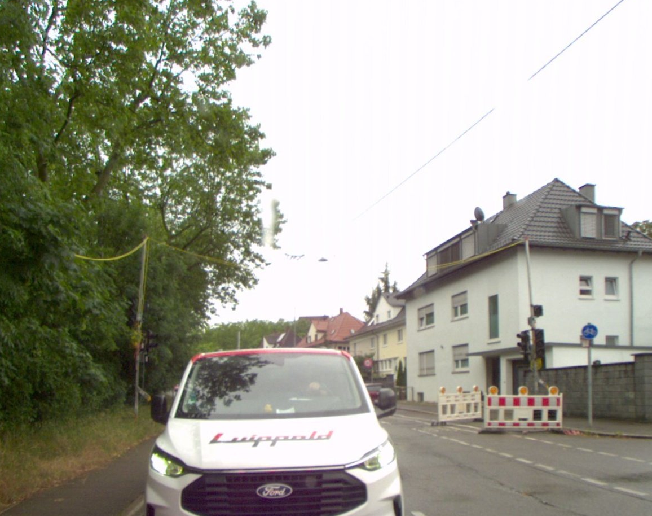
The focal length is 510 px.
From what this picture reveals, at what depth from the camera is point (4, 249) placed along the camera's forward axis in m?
5.28

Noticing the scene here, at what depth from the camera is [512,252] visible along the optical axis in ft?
84.4

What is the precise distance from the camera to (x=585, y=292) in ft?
88.1

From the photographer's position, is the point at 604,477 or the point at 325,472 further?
the point at 604,477

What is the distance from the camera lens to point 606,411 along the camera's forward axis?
15654 mm

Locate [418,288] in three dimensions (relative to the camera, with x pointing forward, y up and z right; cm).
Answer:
(3388, -204, 583)

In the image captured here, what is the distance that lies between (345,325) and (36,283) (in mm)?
68956

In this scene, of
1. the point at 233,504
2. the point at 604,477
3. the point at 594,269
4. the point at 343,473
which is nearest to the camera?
the point at 233,504

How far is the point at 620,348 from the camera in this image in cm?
2133

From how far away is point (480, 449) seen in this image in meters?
11.5

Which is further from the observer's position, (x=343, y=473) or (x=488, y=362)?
(x=488, y=362)

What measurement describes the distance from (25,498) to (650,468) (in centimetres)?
1019

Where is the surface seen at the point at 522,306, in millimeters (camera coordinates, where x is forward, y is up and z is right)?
(24541, -2354, 9035)

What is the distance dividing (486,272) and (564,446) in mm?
16503

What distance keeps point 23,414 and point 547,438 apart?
42.4 ft

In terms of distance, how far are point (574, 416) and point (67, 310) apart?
16.2m

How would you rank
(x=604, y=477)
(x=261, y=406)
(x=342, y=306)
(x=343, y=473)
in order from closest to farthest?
(x=343, y=473) < (x=261, y=406) < (x=604, y=477) < (x=342, y=306)

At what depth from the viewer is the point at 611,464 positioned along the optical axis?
9336 mm

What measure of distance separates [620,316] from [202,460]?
27071 millimetres

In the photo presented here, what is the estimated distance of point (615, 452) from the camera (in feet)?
35.2

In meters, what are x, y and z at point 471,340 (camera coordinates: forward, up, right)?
(28.12, -4.50, 7.84)

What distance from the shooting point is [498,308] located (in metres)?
27.3

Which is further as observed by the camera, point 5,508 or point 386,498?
point 5,508
